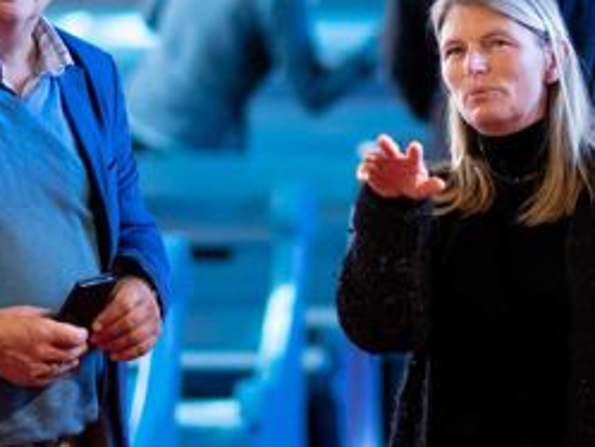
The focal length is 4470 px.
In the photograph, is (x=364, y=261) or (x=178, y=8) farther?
(x=178, y=8)

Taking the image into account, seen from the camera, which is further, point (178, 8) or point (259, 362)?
point (178, 8)

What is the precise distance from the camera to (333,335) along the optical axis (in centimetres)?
1039

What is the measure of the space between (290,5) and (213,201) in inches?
42.9

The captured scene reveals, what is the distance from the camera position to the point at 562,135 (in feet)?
17.8

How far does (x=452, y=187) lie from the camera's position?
5.47 meters

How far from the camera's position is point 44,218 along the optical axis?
5704 millimetres

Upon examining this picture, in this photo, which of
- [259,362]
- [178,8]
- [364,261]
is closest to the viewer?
[364,261]

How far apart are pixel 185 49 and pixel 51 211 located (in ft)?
19.3

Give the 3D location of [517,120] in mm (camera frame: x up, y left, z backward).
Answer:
(125, -266, -5414)

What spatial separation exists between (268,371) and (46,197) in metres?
3.86

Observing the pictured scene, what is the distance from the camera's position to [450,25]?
214 inches

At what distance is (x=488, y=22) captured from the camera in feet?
17.6

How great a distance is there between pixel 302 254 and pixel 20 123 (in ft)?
13.2

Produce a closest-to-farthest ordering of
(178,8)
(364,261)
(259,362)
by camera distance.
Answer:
(364,261) < (259,362) < (178,8)

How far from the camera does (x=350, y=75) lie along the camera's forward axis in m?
11.0

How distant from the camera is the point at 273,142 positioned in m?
13.9

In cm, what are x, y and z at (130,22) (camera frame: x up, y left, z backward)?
(103, 86, -2305)

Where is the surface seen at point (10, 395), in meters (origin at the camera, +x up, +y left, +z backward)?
(-0.22, 0.36, -5.66)

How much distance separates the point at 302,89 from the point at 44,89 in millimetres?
5365

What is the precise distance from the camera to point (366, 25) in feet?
74.2

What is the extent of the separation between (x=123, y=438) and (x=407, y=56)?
3979mm

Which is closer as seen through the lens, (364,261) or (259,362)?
(364,261)
